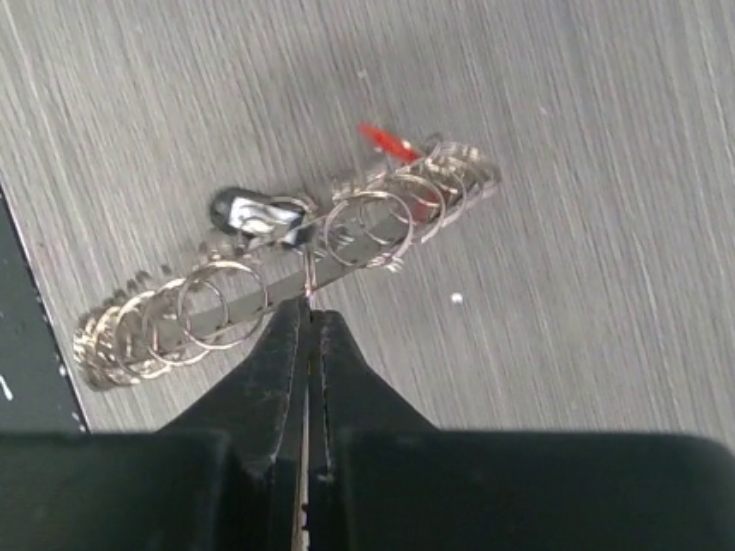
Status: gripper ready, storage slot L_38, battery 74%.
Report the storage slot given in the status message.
The storage slot is L_38.
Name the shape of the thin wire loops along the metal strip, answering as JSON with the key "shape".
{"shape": "circular"}
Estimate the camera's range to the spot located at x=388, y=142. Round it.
About 30 cm.
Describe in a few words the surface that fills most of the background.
Brushed grey metal surface
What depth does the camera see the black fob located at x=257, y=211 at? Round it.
About 31 cm.
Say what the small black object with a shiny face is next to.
It is next to the metal strip with wire rings.
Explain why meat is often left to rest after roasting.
Resting lets the juices settle back through the meat so that it stays moist when cut.
